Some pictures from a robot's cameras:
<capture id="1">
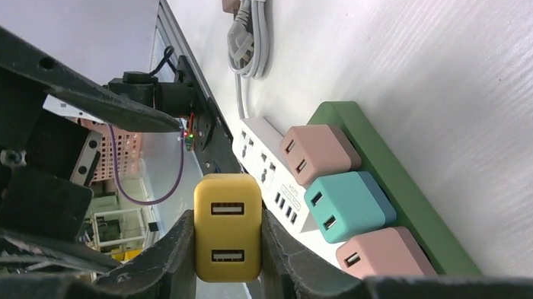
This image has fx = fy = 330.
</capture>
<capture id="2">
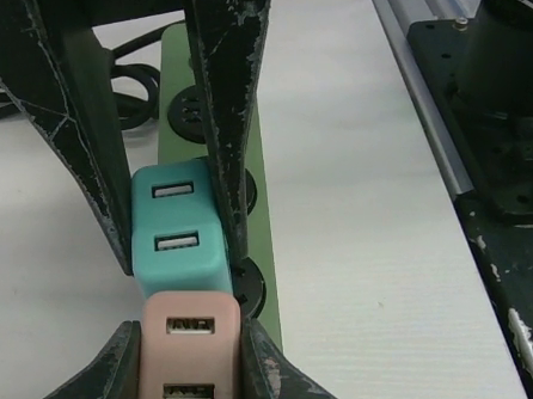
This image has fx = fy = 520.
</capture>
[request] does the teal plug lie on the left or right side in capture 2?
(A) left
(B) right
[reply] (A)
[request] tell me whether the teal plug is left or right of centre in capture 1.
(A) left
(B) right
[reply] (B)
